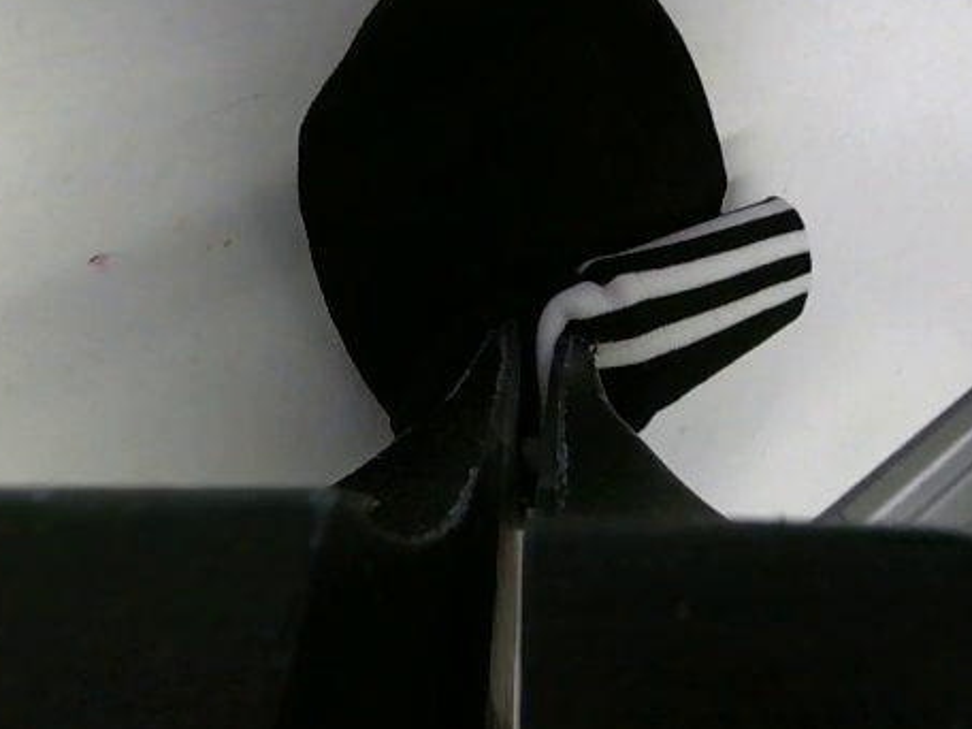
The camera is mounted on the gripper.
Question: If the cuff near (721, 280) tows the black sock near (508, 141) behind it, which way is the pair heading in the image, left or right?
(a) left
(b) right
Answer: (b) right

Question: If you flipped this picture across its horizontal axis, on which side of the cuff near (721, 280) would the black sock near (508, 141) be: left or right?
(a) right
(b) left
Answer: (b) left

